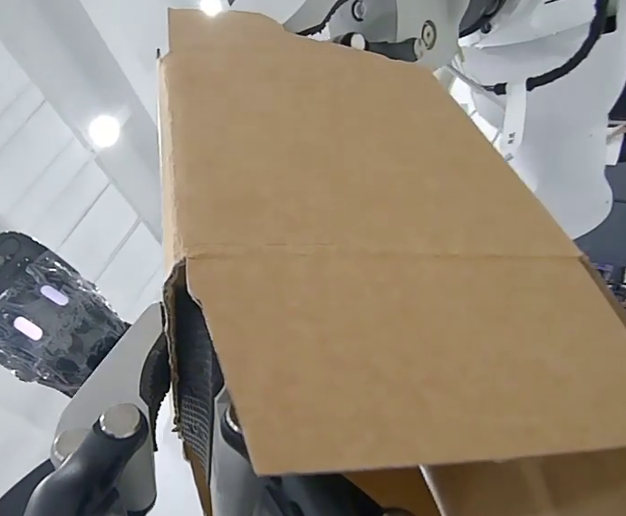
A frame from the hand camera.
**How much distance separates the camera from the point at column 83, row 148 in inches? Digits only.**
135.1

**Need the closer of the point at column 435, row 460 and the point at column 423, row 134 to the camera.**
point at column 435, row 460

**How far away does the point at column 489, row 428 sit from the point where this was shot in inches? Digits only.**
2.9

